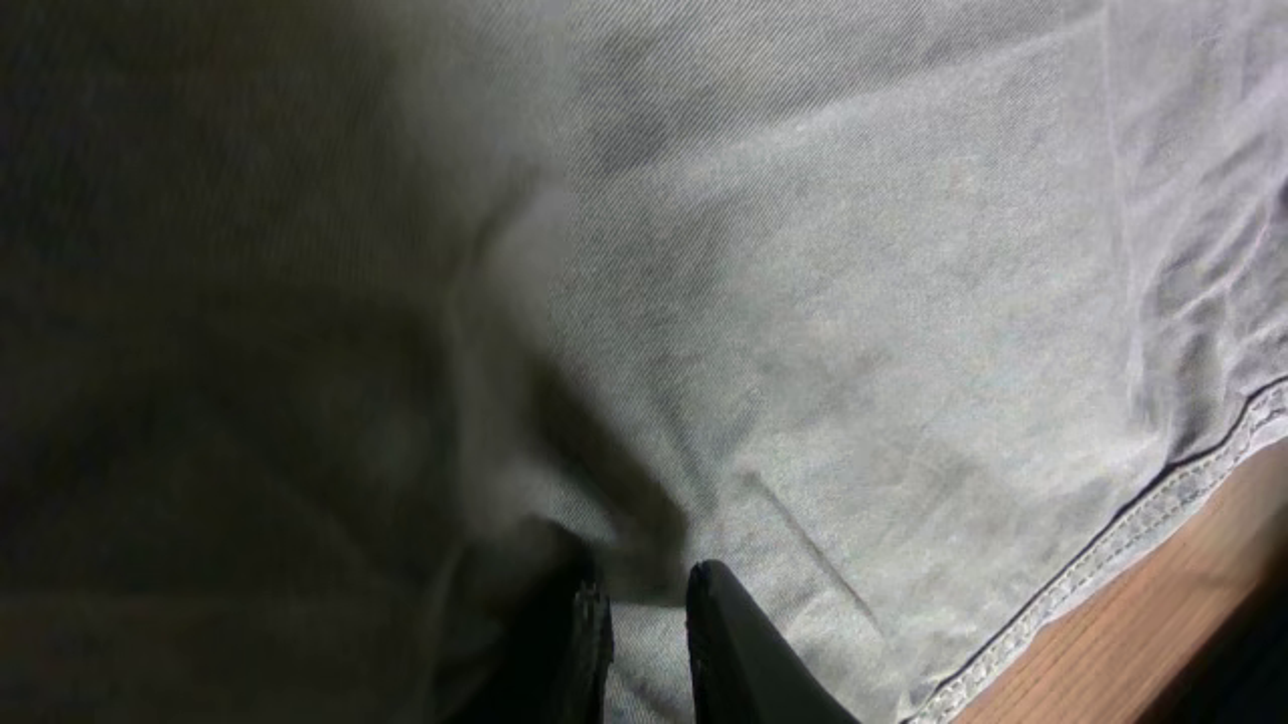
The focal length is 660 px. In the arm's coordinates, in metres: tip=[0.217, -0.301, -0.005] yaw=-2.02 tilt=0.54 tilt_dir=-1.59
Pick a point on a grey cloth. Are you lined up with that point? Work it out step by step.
Grey cloth: at (888, 262)
Going straight down, the gripper lands at: (636, 587)
Gap right in the picture ≈ 0.045 m
Gap up in the picture ≈ 0.046 m
Picture right, in the arm's axes = (cos(yaw), sin(yaw)) = (cos(-2.02), sin(-2.02)) = (-0.434, -0.901)
Picture up, in the arm's axes = (-sin(yaw), cos(yaw)) = (0.901, -0.434)
Move = gap right × picture right + gap up × picture up = 0.045 × (-0.434, -0.901) + 0.046 × (0.901, -0.434) = (0.022, -0.061) m
Target = tip + move = (0.217, -0.301) + (0.022, -0.061) = (0.239, -0.362) m
Distance to move = √(0.022² + (-0.061)²) = 0.065 m
Lined up (within 0.02 m)? 0.065 ≥ 0.02, so no
